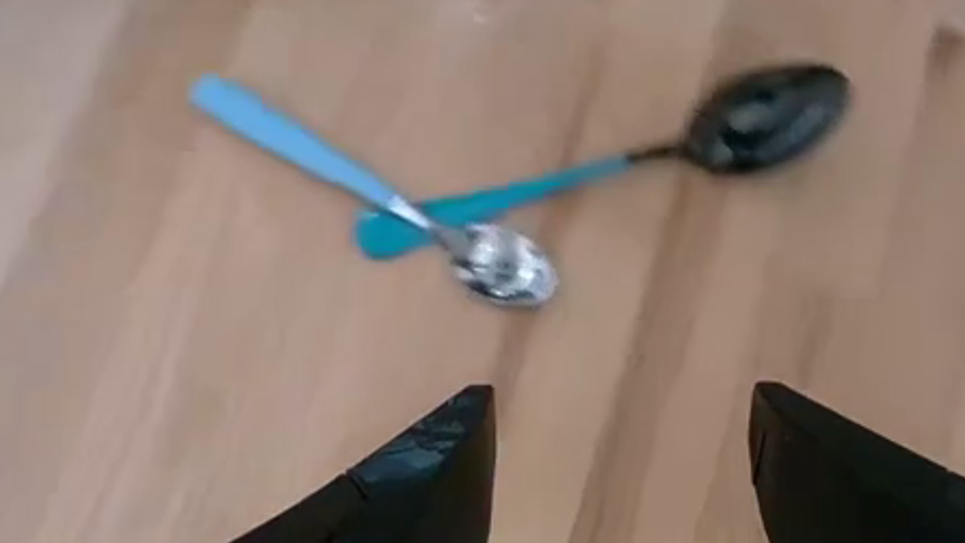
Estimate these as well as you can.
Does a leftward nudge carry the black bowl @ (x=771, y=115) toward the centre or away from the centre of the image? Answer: toward the centre
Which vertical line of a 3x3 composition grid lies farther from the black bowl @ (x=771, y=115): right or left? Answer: left
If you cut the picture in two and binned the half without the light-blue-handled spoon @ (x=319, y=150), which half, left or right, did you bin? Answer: right
